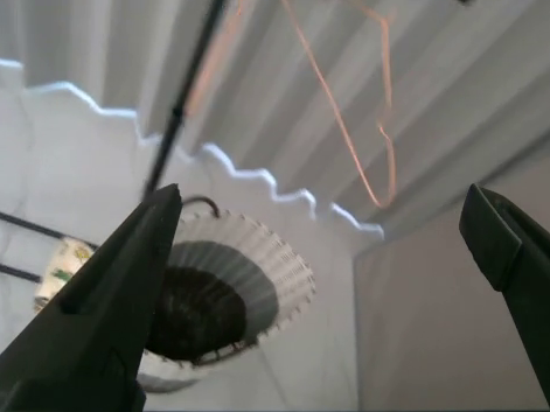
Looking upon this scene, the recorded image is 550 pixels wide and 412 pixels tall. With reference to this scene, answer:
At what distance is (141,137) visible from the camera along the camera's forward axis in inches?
58.27

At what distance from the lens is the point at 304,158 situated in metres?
1.47

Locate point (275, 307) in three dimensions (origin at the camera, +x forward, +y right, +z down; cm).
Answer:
(103.2, 0.1, 27.8)

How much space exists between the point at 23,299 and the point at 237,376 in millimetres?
641

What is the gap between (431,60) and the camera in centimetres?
108.4

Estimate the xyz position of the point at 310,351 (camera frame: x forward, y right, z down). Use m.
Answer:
(1.329, 0.125, 0.518)

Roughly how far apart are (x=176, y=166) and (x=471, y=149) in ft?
3.58

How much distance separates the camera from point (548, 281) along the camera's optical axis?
12.3 cm

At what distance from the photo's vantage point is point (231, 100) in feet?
4.37

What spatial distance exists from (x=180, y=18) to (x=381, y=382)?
132.1cm

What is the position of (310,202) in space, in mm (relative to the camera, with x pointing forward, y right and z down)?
(1664, 156, -16)

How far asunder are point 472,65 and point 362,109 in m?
0.35

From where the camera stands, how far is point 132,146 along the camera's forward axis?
4.763 feet

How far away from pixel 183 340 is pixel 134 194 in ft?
1.77

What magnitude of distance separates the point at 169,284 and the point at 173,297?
63 millimetres

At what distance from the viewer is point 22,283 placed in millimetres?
1058

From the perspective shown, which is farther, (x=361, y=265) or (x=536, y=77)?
(x=361, y=265)

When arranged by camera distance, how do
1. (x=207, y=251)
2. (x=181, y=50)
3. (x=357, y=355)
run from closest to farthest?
(x=207, y=251), (x=181, y=50), (x=357, y=355)

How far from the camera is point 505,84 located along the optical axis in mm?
1090

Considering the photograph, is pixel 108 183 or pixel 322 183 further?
pixel 322 183

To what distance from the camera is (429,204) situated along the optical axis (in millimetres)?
1537

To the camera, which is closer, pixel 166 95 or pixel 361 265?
pixel 166 95

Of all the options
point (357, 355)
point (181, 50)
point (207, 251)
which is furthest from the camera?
point (357, 355)
